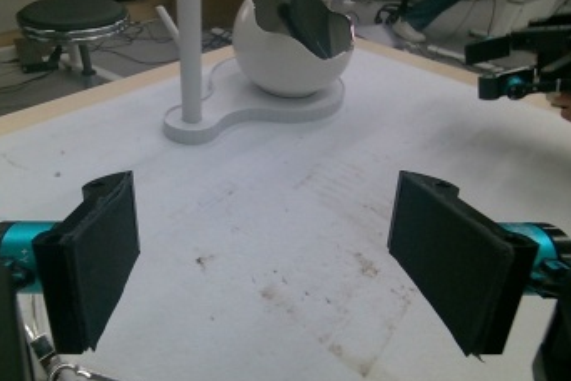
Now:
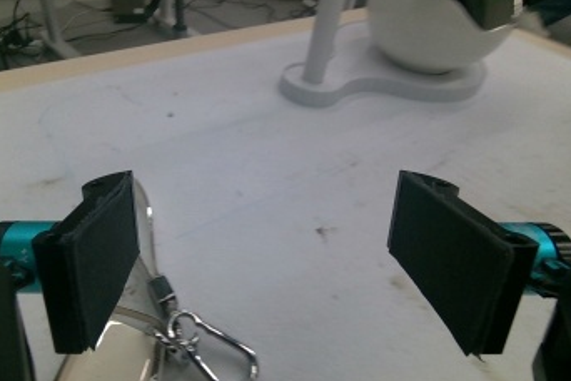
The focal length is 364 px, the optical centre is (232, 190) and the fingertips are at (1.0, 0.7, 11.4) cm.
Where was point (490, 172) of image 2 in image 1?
[349, 178]
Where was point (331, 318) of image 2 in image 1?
[208, 338]
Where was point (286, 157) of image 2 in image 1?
[168, 197]
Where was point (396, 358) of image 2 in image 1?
[265, 361]
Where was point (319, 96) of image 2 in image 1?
[198, 133]
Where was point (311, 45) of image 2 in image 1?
[182, 89]
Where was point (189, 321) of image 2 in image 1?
[70, 372]
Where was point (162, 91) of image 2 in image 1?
[49, 151]
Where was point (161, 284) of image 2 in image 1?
[41, 344]
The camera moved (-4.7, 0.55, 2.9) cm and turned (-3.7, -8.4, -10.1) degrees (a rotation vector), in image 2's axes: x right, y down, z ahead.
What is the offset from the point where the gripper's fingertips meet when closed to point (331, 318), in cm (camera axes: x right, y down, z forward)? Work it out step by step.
In image 1: (208, 338)
Lens distortion: small
With the camera's turn undone = (208, 338) rotated by (3.7, 8.4, 10.1) degrees = (238, 309)
Parallax in x = 238 - 331 = -93 px
Pixels from centre = 238 - 232 = 6 px
Depth = (focal length · move right - pixels from centre · move ahead) / parallax = (364 · (-4.7) - 6 · 2.9) / (-93) = (-1710.8 - 17.4) / (-93) = -1728.2 / (-93) = 18.6 cm
Right of the camera = (x - centre x) · depth / focal length = (331 - 232) · 18.6 / 364 = 5.1 cm
Down from the camera = (y - centre y) · depth / focal length = (318 - 190) · 18.6 / 364 = 6.5 cm
Offset = (right, down, depth) - fingertips = (5.1, 6.5, 18.6) - (1.0, 0.7, 11.4) = (4.1, 5.8, 7.2) cm
If I closed now, would that point be between the fingertips? no
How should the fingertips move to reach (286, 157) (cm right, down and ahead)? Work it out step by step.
In image 1: (168, 197)
Lens distortion: small
With the camera's turn undone = (168, 197) rotated by (3.7, 8.4, 10.1) degrees = (224, 167)
Parallax in x = 224 - 286 = -62 px
Pixels from centre = 224 - 232 = -8 px
Depth = (focal length · move right - pixels from centre · move ahead) / parallax = (364 · (-4.7) - (-8) · 2.9) / (-62) = (-1710.8 - (-23.2)) / (-62) = -1687.6 / (-62) = 27.2 cm
Right of the camera = (x - centre x) · depth / focal length = (286 - 232) · 27.2 / 364 = 4.0 cm
Down from the camera = (y - centre y) · depth / focal length = (157 - 190) · 27.2 / 364 = -2.5 cm
Offset = (right, down, depth) - fingertips = (4.0, -2.5, 27.2) - (1.0, 0.7, 11.4) = (3.0, -3.2, 15.8) cm
If I closed now, would that point be between the fingertips? no
